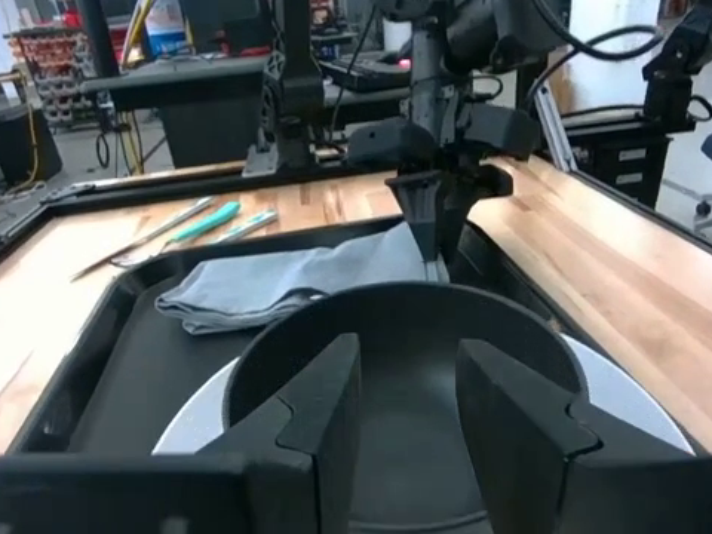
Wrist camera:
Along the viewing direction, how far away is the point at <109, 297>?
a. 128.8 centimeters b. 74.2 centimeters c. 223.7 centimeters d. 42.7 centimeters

d

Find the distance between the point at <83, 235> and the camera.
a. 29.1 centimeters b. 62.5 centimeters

b

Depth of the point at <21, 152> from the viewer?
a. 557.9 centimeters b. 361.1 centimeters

b

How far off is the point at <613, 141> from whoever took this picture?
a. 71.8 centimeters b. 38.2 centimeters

a

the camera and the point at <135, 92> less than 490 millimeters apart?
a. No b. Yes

a

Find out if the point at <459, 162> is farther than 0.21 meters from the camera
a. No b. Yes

b

